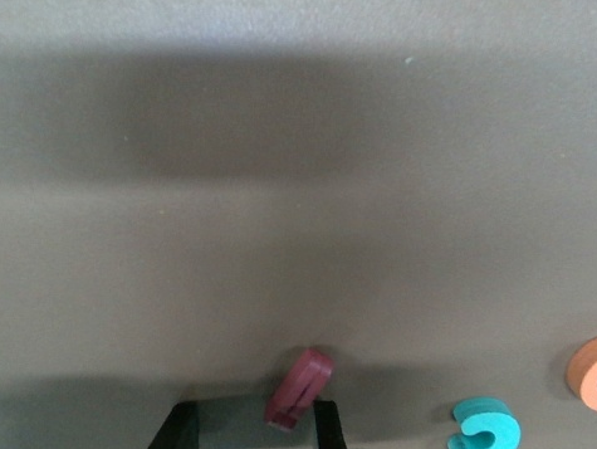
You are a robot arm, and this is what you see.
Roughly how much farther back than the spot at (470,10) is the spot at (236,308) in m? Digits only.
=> 0.020
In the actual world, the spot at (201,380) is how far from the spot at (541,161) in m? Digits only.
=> 0.115
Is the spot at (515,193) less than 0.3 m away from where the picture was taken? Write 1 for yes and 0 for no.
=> 1
